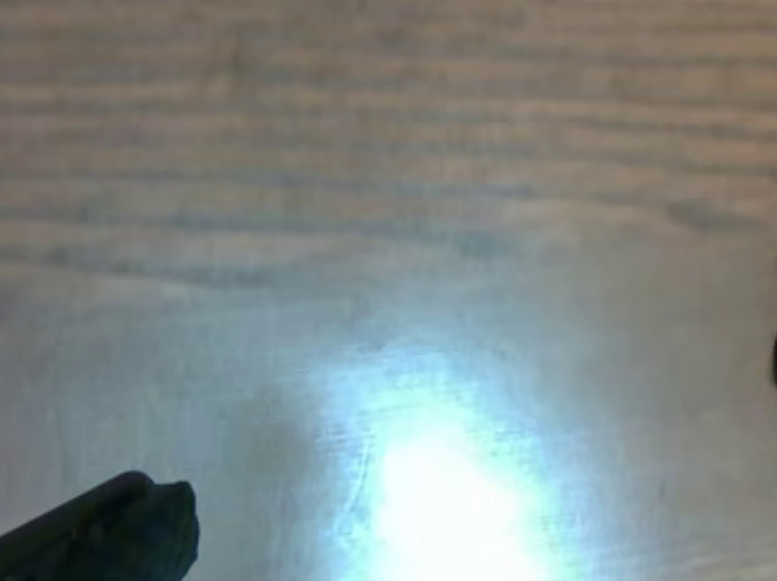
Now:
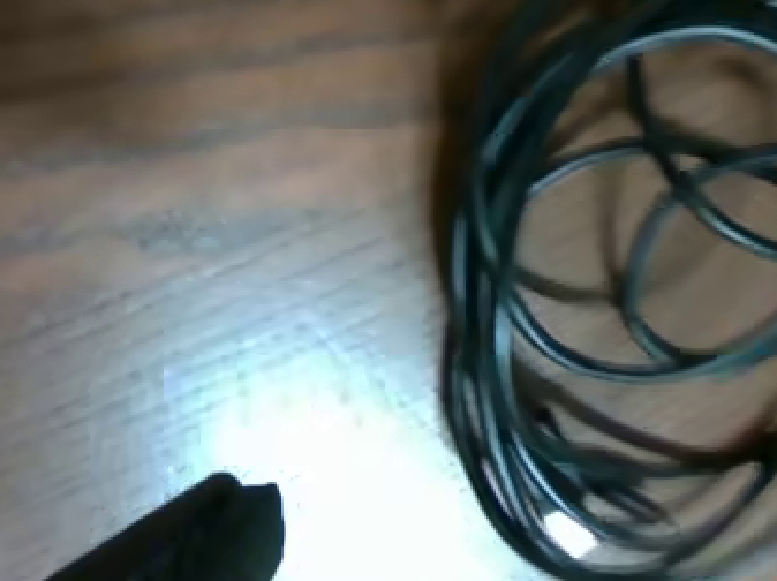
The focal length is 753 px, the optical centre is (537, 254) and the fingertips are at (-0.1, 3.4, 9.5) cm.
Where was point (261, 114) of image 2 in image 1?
[745, 164]
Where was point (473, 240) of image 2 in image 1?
out of view
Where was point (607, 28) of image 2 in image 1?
out of view
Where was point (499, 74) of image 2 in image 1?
out of view
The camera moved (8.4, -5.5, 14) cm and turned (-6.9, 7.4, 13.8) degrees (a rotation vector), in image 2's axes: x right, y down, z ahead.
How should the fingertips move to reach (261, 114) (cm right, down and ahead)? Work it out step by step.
Match in image 1: (745, 164)
Lens distortion: small
Corrected for the turn = (745, 164) rotated by (6.9, -7.4, -13.8) degrees = (610, 38)
Parallax in x = 610 − 261 = 349 px
Pixels from centre = 610 − 537 = 73 px
Depth = (focal length × move right − pixels from centre × move ahead) / parallax = (753 × 8.4 − 73 × 14) / 349 = (6325.2 − 1022) / 349 = 5303.2 / 349 = 15.2 cm
Right of the camera = (x − centre x) × depth / focal length = (261 − 537) × 15.2 / 753 = -5.6 cm
Down from the camera = (y − centre y) × depth / focal length = (114 − 254) × 15.2 / 753 = -2.8 cm
From the fingertips = (right, down, depth) − fingertips = (-5.6, -2.8, 15.2) − (-0.1, 3.4, 9.5) = (-5.5, -6.2, 5.7) cm
If I closed now, would that point be between the fingertips? no
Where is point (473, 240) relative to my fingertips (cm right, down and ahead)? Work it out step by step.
Match in image 1: out of view, so can't triangulate
Depth ≈ 16.0 cm
Right of the camera = (x − centre x) × depth / focal length = (473 − 537) × 16.0 / 753 = -1.4 cm
Down from the camera = (y − centre y) × depth / focal length = (240 − 254) × 16.0 / 753 = -0.3 cm
From the fingertips = (right, down, depth) − fingertips = (-1.4, -0.3, 16.0) − (-0.1, 3.4, 9.5) = (-1.3, -3.7, 6.5) cm
If I closed now, would that point be between the fingertips? no
